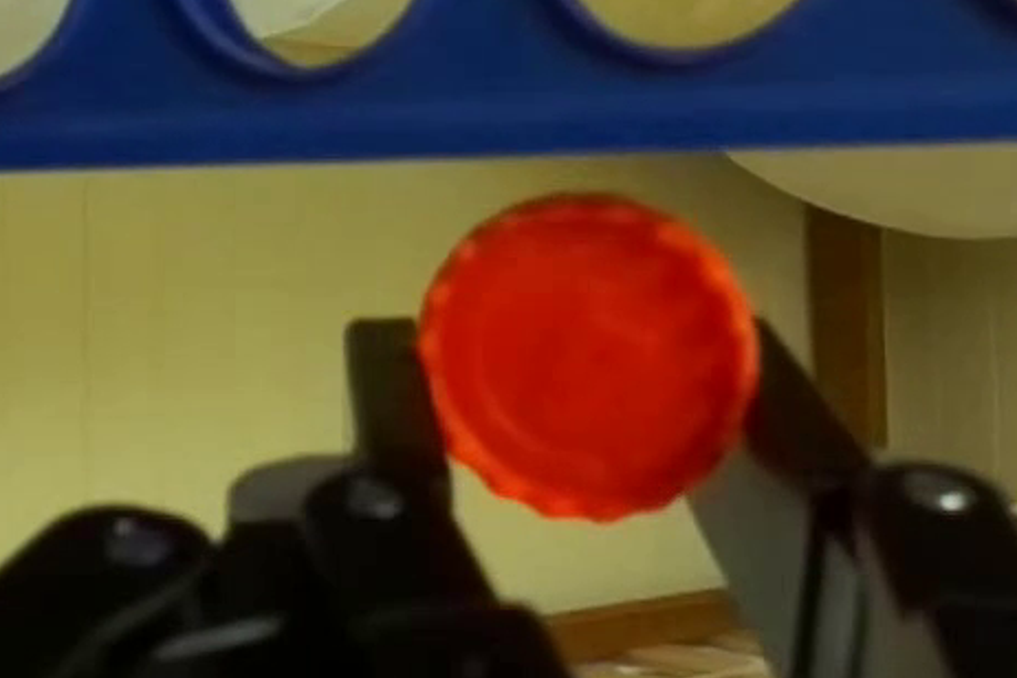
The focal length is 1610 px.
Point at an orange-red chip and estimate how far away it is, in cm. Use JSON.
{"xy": [588, 340], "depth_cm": 14.9}
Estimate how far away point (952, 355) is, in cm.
198.9
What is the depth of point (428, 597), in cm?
10.9
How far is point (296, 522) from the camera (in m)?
0.13
